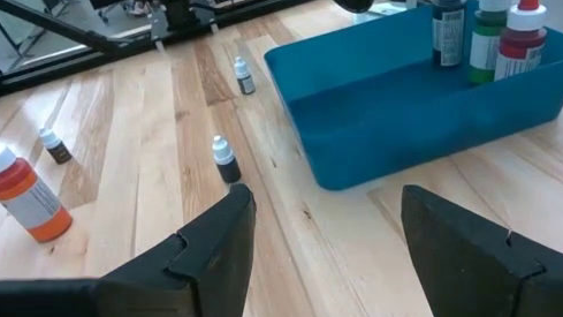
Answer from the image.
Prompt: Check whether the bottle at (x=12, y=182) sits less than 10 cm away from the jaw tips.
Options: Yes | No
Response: No

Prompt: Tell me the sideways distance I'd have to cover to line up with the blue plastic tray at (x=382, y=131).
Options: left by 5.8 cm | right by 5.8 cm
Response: right by 5.8 cm

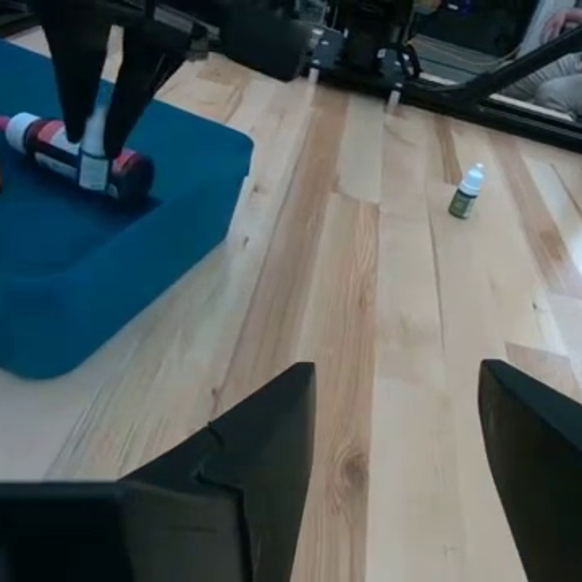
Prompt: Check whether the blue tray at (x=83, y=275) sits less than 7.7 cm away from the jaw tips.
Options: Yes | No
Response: No

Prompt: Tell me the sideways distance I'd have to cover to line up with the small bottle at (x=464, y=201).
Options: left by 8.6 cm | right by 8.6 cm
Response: right by 8.6 cm

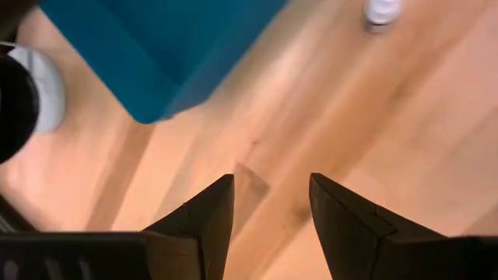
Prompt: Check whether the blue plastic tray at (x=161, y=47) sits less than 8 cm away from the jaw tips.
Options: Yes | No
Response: No

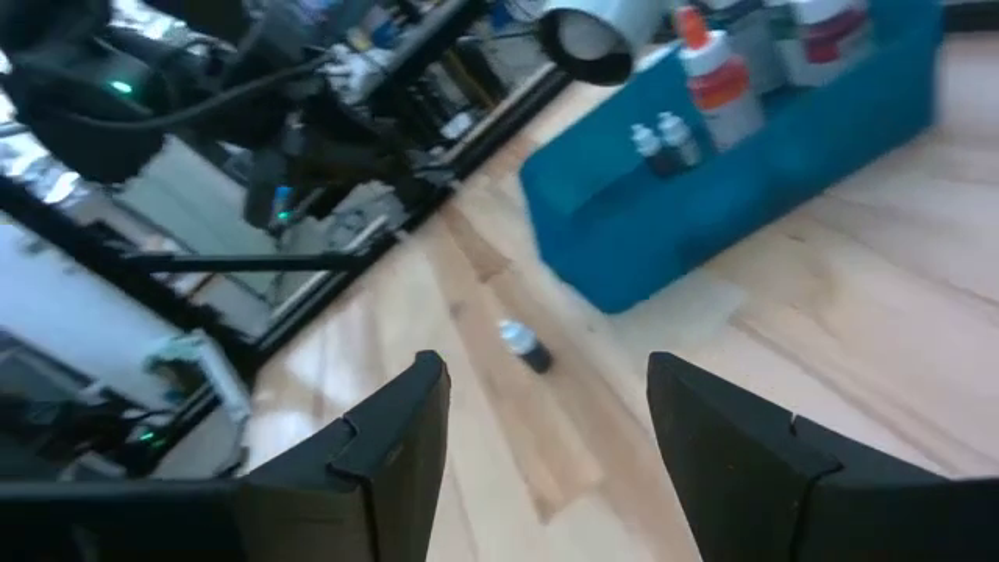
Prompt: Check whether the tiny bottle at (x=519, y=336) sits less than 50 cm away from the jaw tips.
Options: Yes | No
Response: Yes

